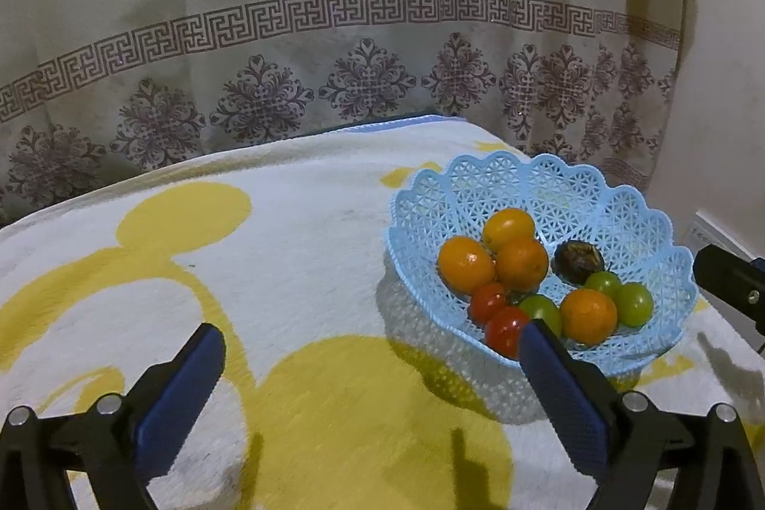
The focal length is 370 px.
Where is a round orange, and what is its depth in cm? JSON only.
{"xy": [464, 263], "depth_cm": 23.5}
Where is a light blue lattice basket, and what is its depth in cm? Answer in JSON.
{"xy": [571, 203], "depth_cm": 28.8}
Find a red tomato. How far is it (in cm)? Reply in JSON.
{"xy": [504, 329], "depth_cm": 17.6}
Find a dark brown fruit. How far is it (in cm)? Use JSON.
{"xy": [574, 258], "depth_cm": 24.0}
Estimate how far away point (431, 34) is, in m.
0.500
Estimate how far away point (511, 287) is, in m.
0.232
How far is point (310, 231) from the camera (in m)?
0.315
